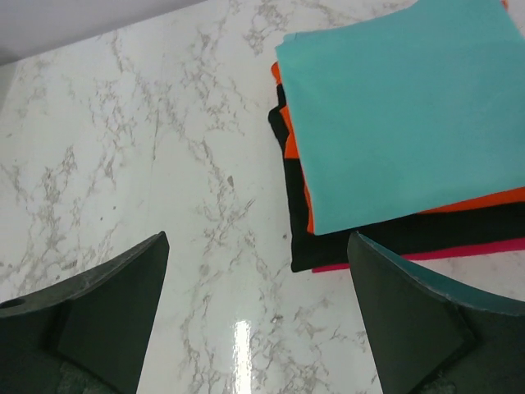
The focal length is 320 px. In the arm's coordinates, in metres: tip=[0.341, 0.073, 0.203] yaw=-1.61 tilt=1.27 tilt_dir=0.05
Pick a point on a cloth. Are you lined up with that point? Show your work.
Cloth: pixel (425, 119)
Spot straight below the gripper: (316, 288)
Gap right in the image ≈ 0.106 m
Gap up in the image ≈ 0.111 m
Image right, in the arm's axes = (cos(yaw), sin(yaw)) = (cos(-1.61), sin(-1.61)) = (-0.039, -0.999)
Image up, in the arm's axes = (-sin(yaw), cos(yaw)) = (0.999, -0.039)
Move = gap right · image right + gap up · image up = 0.106 · (-0.039, -0.999) + 0.111 · (0.999, -0.039) = (0.107, -0.110) m
Goal = tip + move = (0.341, 0.073) + (0.107, -0.110) = (0.448, -0.037) m
Distance to move = √(0.107² + (-0.110)²) = 0.153 m
Lined up (within 0.02 m)? 0.153 ≥ 0.02, so no
